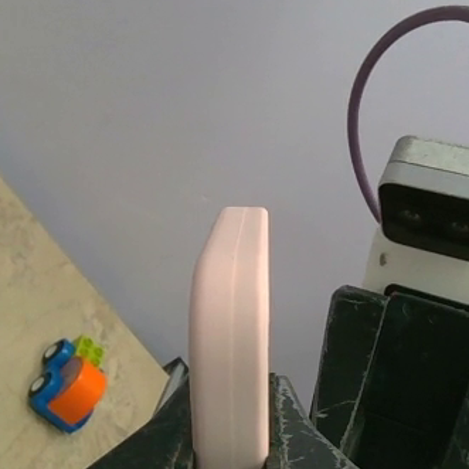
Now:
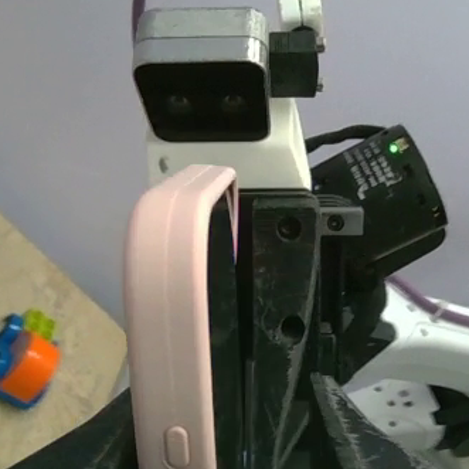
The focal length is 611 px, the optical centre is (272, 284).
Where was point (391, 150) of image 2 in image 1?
moved
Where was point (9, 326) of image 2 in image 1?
[60, 350]
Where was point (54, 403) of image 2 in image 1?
[94, 429]
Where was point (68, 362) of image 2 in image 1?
[110, 391]
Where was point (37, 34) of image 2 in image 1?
[114, 82]
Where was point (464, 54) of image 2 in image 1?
out of view
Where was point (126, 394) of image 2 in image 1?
on the gripper
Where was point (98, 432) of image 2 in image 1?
on the gripper
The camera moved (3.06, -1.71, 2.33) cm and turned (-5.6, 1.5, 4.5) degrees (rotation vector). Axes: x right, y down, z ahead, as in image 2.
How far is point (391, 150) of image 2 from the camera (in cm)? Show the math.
In image 1: it moved, so can't triangulate
Estimated depth ≈ 28.5 cm
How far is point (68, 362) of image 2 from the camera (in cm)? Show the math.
In image 1: (110, 391)
Lens distortion: small
Corrected for the turn = (110, 391) rotated by (5.6, -1.5, -4.5) degrees = (102, 344)
Shift in x = 102 − 68 = 34 px
Pixels from centre = 102 − 272 = -170 px
Depth = (focal length × move right − pixels from centre × move ahead) ÷ shift = (611 × 3.06 − (-170) × 2.33) ÷ 34 = (1869.66 − (-396.1)) ÷ 34 = 2265.76 ÷ 34 = 66.6 cm
